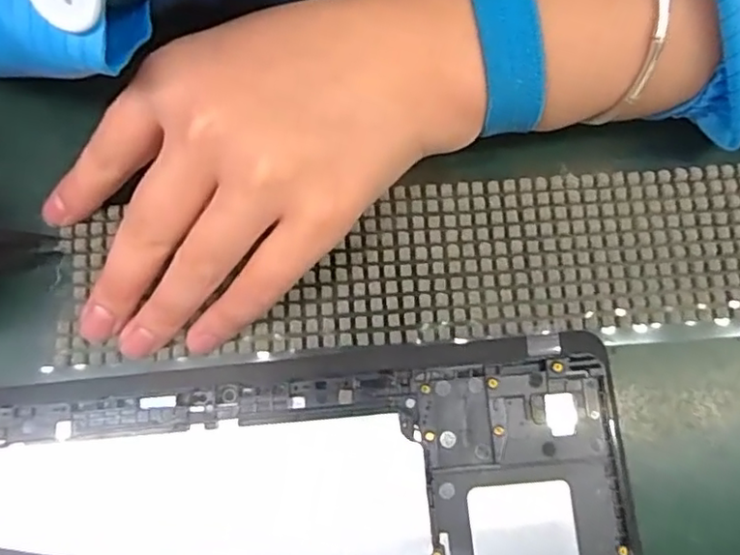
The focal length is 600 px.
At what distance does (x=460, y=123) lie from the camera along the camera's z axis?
0.628 ft

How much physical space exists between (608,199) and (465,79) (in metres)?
0.078

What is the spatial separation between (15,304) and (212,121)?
0.117 metres

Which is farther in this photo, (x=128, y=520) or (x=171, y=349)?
(x=171, y=349)

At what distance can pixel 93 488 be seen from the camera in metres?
0.184

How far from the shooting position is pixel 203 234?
0.188 meters

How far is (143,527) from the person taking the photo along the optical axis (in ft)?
0.599

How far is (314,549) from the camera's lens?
18.1 cm

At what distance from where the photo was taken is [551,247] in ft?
0.713

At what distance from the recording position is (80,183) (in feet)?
0.695

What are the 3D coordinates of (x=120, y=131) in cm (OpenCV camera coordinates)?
(-7.9, -4.6, 19.3)

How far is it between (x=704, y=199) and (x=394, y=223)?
0.116m

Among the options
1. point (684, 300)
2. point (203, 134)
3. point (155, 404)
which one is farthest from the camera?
point (684, 300)

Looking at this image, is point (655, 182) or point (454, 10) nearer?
point (454, 10)

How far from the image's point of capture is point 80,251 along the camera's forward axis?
0.734 feet

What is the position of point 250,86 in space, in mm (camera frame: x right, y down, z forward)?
(-34, -54, 172)

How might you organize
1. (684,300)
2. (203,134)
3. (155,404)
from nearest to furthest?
(203,134)
(155,404)
(684,300)

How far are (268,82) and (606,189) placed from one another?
0.424ft

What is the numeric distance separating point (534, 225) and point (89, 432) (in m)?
0.164

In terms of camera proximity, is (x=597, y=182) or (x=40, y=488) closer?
(x=40, y=488)

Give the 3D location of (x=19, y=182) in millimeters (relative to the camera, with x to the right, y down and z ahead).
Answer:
(-134, -37, 235)

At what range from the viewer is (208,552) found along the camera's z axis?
0.592ft

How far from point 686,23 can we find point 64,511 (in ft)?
0.791
